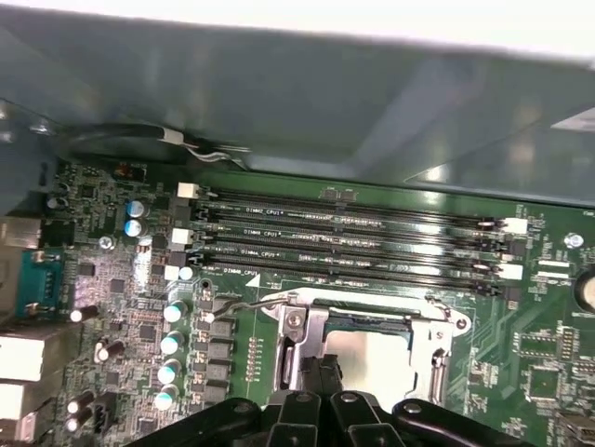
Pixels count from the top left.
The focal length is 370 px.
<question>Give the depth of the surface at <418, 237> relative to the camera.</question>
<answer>approximately 7.1 inches</answer>
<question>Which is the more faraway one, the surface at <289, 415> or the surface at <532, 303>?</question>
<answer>the surface at <532, 303></answer>
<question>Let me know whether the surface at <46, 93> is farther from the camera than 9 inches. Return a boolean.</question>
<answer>false</answer>
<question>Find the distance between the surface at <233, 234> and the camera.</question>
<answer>approximately 7.0 inches</answer>
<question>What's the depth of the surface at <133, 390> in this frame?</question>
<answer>approximately 7.0 inches</answer>
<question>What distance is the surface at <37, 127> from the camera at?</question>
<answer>approximately 4.9 inches</answer>
